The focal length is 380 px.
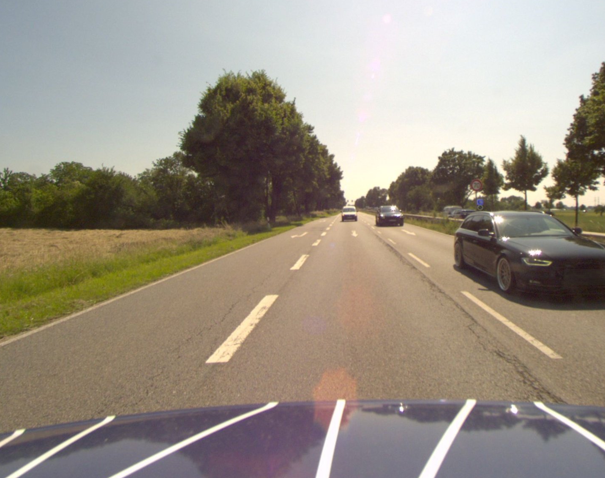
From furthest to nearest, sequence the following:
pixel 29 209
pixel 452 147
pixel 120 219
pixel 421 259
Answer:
pixel 452 147, pixel 29 209, pixel 120 219, pixel 421 259

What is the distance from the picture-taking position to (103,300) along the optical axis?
7.70m

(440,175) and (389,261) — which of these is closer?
(389,261)

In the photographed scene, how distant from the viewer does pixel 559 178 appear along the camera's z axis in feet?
111

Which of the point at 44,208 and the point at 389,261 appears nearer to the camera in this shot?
the point at 389,261

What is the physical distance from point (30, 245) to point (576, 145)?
130 ft

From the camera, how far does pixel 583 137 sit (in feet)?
78.1

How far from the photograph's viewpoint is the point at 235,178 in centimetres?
3181

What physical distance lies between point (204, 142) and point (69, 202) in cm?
3479

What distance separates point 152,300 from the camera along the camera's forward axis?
7879 mm

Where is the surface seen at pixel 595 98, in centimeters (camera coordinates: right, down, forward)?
(1912, -909, 2243)

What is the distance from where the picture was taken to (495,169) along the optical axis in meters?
53.4

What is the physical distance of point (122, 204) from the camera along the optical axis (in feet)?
179

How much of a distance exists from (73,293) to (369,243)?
11.4m

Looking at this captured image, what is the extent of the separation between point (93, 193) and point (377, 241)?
45830 mm

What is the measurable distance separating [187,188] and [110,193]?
10.1 meters

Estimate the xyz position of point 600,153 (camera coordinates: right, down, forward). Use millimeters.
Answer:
(19737, -5580, 23015)

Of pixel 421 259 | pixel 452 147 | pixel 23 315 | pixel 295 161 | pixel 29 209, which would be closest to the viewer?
pixel 23 315

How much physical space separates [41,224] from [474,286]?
62605mm

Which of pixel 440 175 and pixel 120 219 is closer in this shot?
pixel 120 219

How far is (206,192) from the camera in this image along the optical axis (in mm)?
56824

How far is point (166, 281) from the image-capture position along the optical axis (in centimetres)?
979

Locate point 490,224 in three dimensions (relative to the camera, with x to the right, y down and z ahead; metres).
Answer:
(3.90, -0.31, 7.56)
